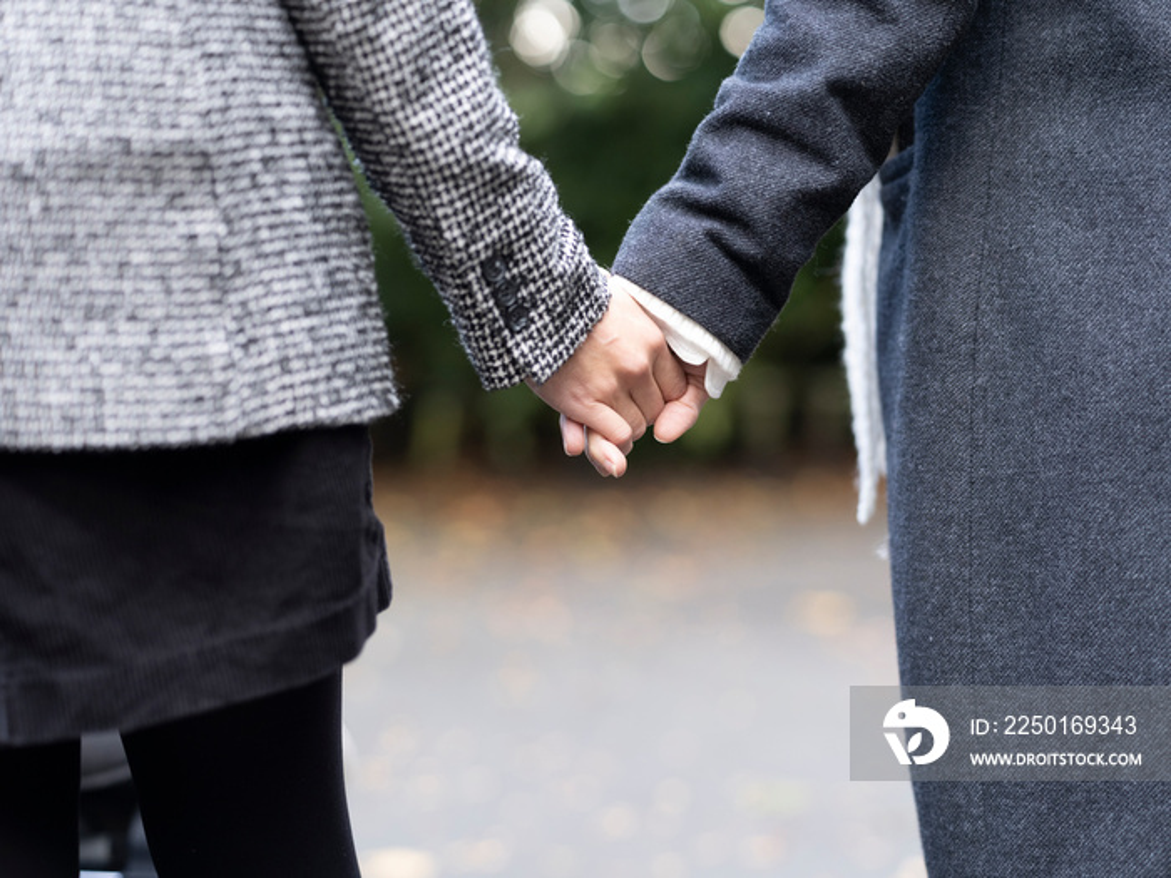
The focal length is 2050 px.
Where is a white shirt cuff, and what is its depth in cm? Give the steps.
Position in the image: (686, 338)
Edges: (611, 275), (731, 380)
Size in pixels = √((731 - 611)² + (380 - 275)²) = 159 px
Real size ≈ 11.5 cm
Distance from the camera = focal length × real size / size in pixels = 2050 × 11.5 / 159 = 148.3 cm
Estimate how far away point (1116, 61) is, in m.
1.354
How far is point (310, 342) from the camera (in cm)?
118.8
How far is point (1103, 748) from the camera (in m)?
1.357
